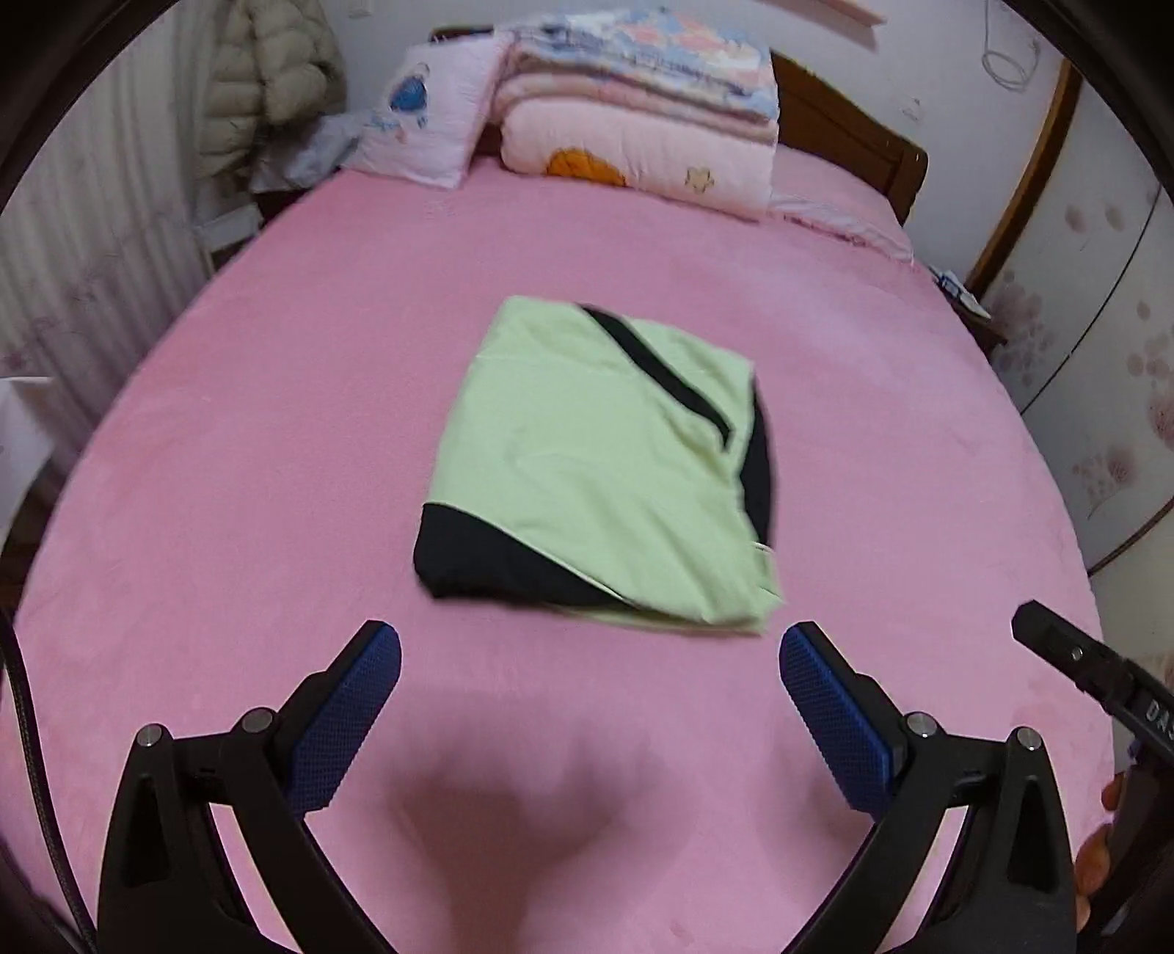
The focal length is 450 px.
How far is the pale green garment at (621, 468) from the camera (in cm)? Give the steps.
Physical size: about 22.9 cm
Endpoints: (446, 430), (742, 495)
Size in pixels = sqrt((742 - 446)^2 + (495 - 430)^2) = 303 px
Distance = focal length * physical size / size in pixels = 450 * 22.9 / 303 = 34.0 cm
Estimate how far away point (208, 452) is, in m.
0.33
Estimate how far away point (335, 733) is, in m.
0.07
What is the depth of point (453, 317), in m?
0.49
